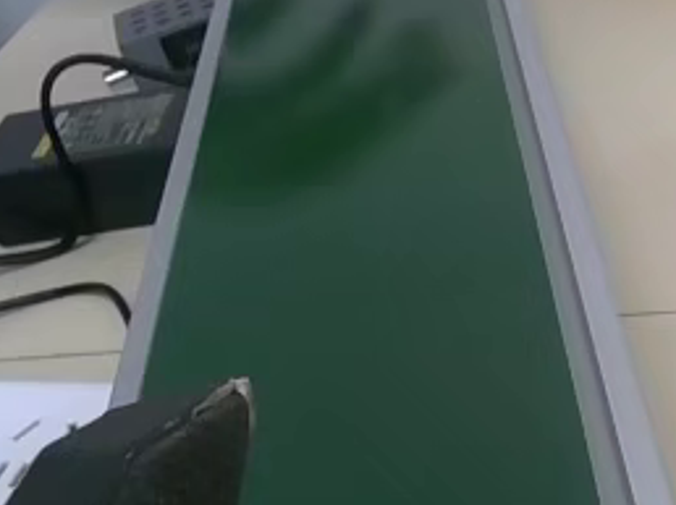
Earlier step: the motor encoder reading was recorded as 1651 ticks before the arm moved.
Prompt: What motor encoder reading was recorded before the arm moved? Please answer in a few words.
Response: 1651 ticks

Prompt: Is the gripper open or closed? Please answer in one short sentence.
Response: Only one dark, pointed part is visible at the lower edge, so it cannot be determined whether the gripper is open or closed.

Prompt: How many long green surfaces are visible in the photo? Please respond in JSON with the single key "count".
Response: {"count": 1}

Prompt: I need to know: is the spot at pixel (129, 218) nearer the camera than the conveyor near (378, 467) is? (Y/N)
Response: N

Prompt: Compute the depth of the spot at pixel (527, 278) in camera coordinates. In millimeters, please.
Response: 204 mm

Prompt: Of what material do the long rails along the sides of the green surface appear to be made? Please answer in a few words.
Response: Grey metal, possibly aluminium

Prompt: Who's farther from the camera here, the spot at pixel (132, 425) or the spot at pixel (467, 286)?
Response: the spot at pixel (467, 286)

